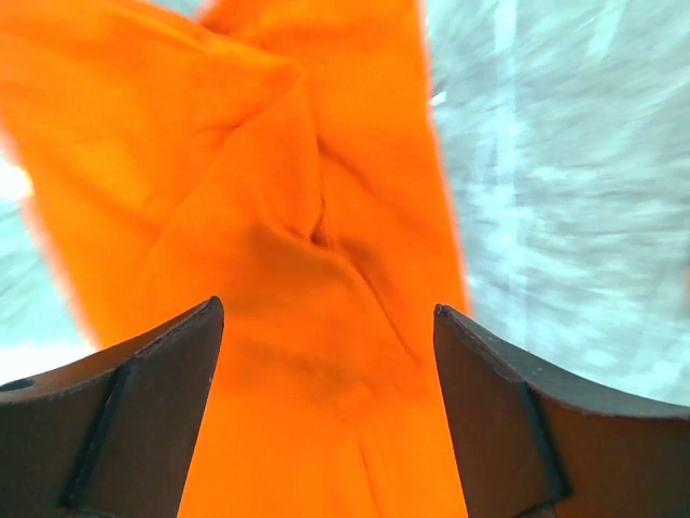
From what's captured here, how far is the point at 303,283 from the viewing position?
0.708ft

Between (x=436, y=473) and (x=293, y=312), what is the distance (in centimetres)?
14.4

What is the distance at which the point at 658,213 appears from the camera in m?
0.295

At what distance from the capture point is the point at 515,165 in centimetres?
25.0

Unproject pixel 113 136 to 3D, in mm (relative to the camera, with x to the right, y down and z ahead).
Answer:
(-100, -55, 182)

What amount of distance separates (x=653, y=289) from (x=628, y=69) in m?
0.157

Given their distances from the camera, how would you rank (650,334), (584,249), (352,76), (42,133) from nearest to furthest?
(42,133)
(352,76)
(584,249)
(650,334)

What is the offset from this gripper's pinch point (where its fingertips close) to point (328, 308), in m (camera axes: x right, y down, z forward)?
(-0.002, 0.007, 0.074)

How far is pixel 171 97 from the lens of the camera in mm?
184

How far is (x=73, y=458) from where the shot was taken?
0.226 feet

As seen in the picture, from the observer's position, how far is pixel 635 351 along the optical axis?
12.37 inches

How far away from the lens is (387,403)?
24.4cm

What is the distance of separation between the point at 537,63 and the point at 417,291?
15.0cm

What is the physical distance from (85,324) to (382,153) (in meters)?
0.164

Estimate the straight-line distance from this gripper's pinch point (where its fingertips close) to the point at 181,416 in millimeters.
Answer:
57

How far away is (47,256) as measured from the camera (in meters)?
0.184

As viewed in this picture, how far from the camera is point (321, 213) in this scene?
216mm

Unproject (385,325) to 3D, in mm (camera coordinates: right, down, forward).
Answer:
(23, 36, 237)

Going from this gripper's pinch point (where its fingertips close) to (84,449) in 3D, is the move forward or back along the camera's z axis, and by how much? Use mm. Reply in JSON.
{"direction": "back", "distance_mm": 78}

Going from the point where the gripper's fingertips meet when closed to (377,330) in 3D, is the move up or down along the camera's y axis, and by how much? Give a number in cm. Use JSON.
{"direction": "down", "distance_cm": 2.1}

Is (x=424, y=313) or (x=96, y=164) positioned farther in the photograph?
(x=424, y=313)

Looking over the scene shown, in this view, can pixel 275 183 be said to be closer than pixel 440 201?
Yes

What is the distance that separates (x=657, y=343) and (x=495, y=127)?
22.2 cm

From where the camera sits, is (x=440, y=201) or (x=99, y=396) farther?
(x=440, y=201)

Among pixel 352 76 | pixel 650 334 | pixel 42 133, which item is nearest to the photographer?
pixel 42 133

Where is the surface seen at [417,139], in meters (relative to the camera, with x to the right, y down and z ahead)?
(0.039, -0.064, 0.222)
